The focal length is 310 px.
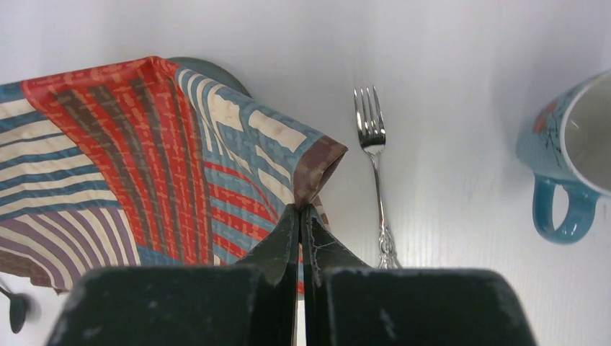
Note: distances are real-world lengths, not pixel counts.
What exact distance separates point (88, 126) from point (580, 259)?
419 millimetres

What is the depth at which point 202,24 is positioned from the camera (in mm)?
361

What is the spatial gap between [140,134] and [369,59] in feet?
0.740

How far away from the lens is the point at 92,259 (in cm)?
29.4

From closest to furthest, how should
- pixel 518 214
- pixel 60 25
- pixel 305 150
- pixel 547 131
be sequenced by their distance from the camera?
1. pixel 305 150
2. pixel 547 131
3. pixel 518 214
4. pixel 60 25

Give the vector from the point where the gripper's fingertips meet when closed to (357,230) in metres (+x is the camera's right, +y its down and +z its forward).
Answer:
(0.057, 0.041, 0.174)

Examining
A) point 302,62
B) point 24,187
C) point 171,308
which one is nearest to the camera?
point 171,308

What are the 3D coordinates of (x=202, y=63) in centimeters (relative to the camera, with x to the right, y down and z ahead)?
(-11.3, -12.4, 34.5)

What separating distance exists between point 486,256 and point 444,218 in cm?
5.2

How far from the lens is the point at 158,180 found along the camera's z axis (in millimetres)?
242

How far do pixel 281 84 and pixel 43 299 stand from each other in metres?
0.435

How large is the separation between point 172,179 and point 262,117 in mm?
123

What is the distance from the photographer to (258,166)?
16.1cm

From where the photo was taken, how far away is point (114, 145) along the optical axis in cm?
22.7

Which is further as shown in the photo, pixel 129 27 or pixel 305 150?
pixel 129 27

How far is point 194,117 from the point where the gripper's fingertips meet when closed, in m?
0.098

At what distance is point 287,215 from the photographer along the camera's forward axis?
0.124 meters

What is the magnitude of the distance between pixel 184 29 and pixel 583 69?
409mm

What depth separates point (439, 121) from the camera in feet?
0.996

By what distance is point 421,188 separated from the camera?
30.8 cm

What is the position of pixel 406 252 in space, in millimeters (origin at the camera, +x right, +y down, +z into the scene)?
(103, 79, 312)

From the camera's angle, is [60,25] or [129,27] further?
[60,25]

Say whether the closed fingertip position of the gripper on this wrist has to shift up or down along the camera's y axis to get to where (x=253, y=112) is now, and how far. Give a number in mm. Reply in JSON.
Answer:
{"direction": "up", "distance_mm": 47}

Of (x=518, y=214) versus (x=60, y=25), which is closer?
(x=518, y=214)

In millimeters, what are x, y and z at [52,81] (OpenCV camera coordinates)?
(-155, -58, 191)

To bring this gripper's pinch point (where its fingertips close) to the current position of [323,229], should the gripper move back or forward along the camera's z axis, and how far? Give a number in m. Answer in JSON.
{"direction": "back", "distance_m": 0.043}

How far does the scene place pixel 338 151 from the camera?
13.2cm
